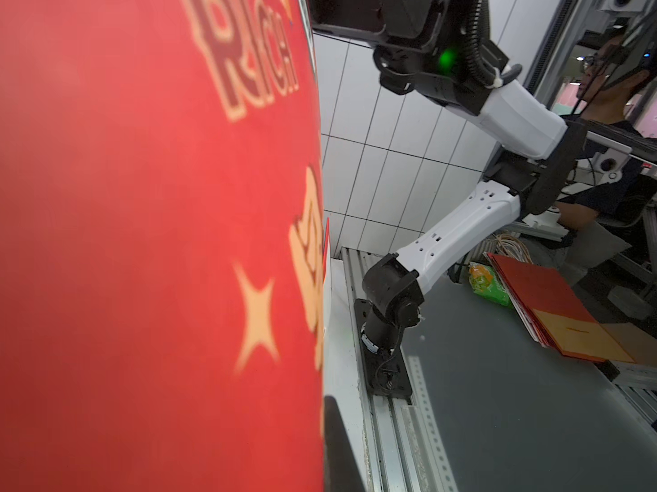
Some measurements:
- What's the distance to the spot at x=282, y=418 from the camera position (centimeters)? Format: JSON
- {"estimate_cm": 6.6}
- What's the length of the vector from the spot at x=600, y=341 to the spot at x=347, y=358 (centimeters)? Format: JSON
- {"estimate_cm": 54.5}
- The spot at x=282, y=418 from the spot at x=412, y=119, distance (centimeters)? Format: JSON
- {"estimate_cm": 67.2}
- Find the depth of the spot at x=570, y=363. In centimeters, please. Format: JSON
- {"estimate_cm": 62.5}
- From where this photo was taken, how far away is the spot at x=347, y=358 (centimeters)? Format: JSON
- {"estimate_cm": 49.9}
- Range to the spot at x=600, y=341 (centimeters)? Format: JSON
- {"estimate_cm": 66.1}
